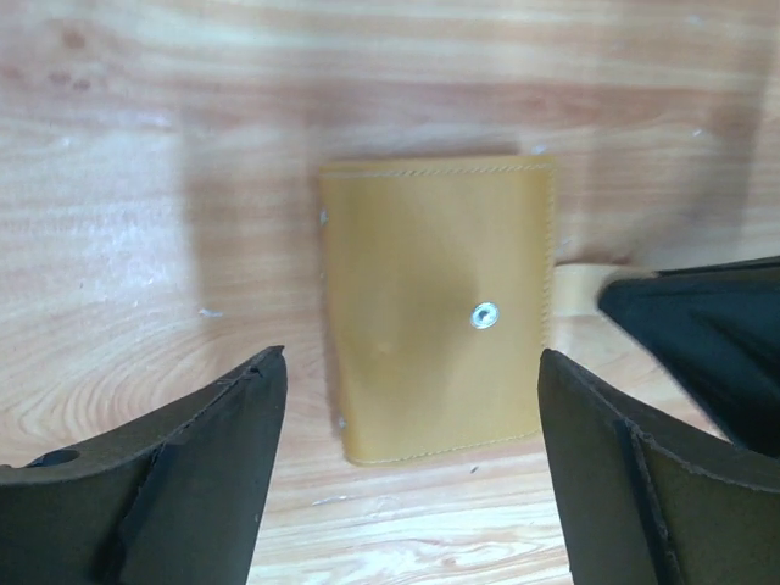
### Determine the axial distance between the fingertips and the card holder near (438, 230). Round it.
4 cm

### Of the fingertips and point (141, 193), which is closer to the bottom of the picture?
the fingertips

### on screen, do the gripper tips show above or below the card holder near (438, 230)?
below

